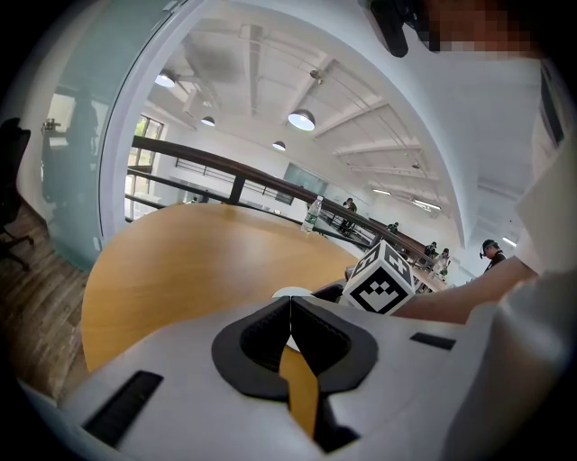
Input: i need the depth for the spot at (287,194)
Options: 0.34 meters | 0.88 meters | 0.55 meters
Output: 0.88 meters
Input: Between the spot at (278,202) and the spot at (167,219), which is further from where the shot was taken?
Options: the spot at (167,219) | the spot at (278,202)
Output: the spot at (278,202)
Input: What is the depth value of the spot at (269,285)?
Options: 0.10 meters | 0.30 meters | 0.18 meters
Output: 0.30 meters
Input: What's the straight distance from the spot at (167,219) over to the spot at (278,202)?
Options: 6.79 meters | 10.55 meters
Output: 6.79 meters
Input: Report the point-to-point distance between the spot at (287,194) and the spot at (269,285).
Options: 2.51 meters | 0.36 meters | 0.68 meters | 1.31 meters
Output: 0.68 meters
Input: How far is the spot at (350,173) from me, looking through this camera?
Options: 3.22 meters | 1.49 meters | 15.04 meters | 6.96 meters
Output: 6.96 meters
